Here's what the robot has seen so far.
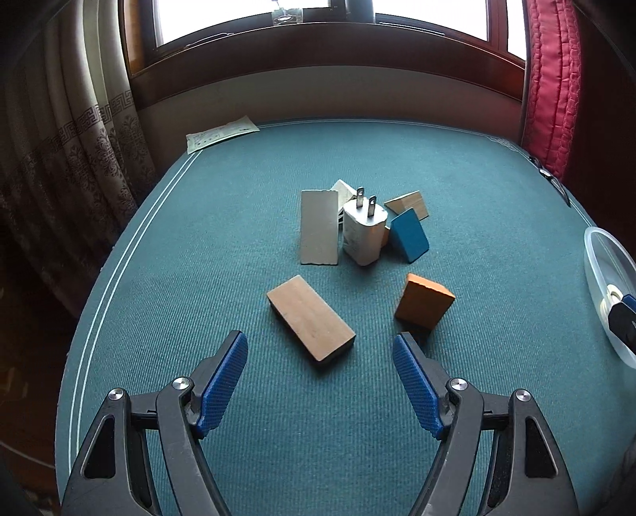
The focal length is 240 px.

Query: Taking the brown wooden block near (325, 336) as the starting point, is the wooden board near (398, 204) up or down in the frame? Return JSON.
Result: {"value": "up"}
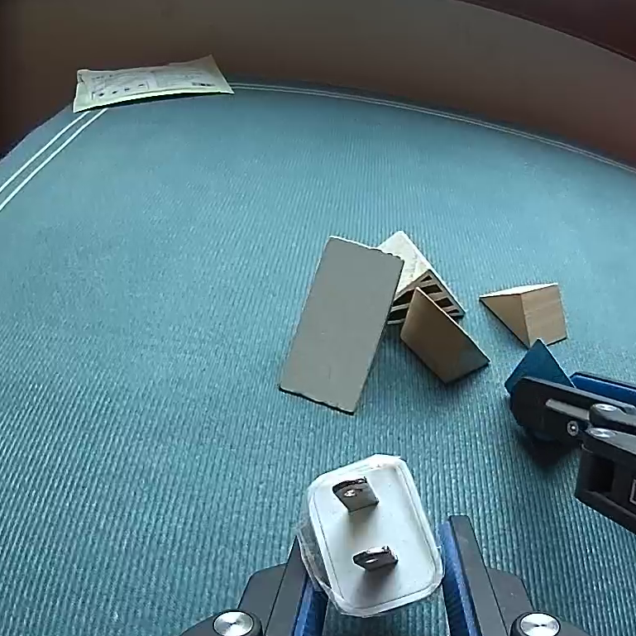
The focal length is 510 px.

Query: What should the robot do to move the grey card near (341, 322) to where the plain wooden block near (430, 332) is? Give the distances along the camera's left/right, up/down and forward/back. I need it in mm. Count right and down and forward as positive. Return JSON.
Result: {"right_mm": 33, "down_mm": 2, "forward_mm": 17}
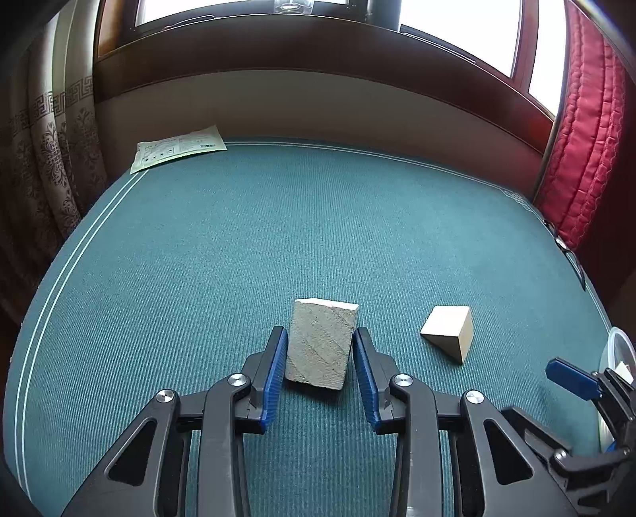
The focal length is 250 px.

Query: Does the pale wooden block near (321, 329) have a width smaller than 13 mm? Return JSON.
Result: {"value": false}
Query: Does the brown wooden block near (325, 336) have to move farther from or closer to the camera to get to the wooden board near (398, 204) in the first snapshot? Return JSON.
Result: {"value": "farther"}
